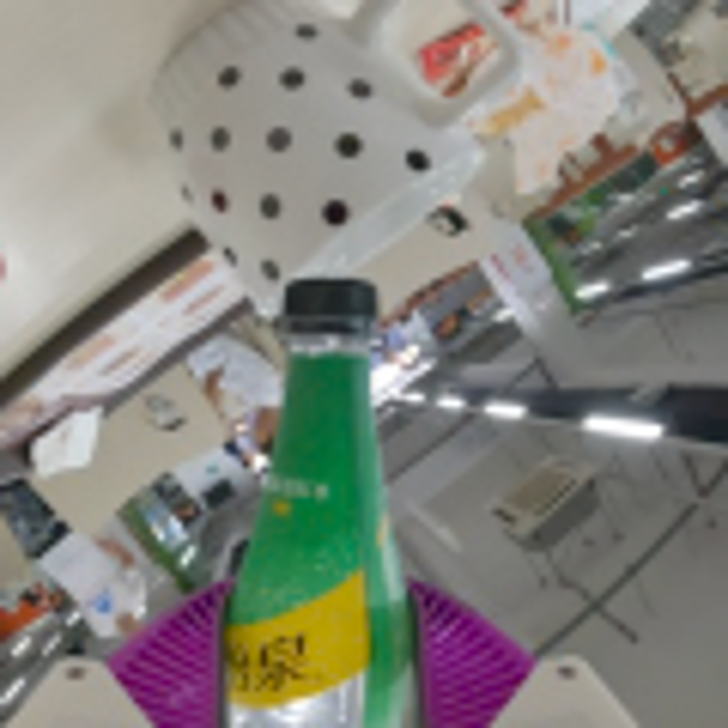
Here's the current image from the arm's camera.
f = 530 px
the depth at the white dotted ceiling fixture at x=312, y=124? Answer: approx. 0.12 m
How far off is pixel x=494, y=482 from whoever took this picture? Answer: approx. 6.05 m
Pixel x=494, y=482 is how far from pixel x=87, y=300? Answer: approx. 6.20 m
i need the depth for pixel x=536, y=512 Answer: approx. 3.90 m
